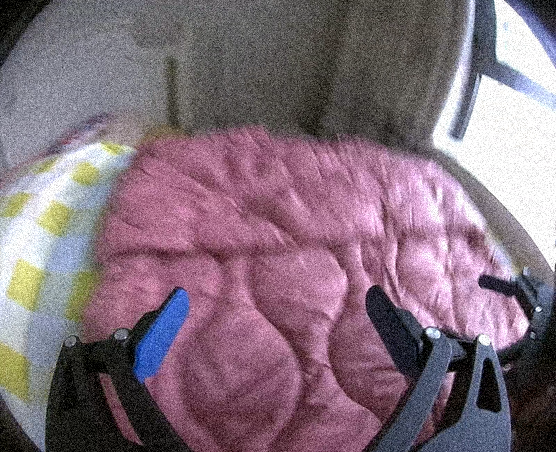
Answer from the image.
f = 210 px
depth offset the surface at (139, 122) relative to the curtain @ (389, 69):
212 mm
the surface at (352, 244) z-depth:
186 mm
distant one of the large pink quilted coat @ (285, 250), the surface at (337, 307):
The large pink quilted coat @ (285, 250)
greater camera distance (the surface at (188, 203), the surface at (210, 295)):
The surface at (188, 203)
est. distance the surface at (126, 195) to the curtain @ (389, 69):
924 mm
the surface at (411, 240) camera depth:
199 mm
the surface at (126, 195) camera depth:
186 mm
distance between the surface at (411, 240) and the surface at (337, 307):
124 mm
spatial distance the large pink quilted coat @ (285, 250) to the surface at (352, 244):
62 mm
